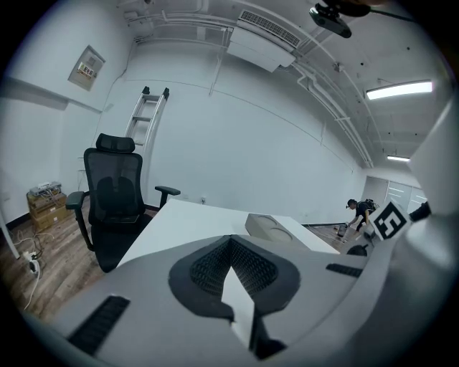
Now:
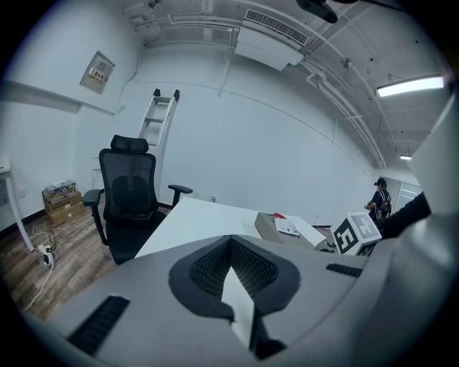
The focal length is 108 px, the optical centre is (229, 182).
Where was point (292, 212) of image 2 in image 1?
[282, 212]
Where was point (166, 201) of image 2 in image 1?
[153, 203]
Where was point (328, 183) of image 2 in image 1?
[316, 182]
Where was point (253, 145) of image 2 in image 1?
[243, 146]
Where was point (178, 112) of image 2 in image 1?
[167, 111]
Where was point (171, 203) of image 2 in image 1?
[158, 206]
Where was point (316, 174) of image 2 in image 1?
[305, 174]
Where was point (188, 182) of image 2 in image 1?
[176, 183]
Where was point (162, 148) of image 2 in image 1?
[149, 148]
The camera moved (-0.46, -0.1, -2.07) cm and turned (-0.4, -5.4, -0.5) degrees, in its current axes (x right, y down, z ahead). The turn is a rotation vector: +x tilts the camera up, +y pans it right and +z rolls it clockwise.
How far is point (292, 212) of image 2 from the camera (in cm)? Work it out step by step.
In image 1: (282, 212)
Lens distortion: too large to triangulate
Depth ≈ 203.9 cm
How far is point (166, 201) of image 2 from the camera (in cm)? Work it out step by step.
In image 1: (153, 203)
Lens distortion: too large to triangulate
Depth ≈ 171.3 cm
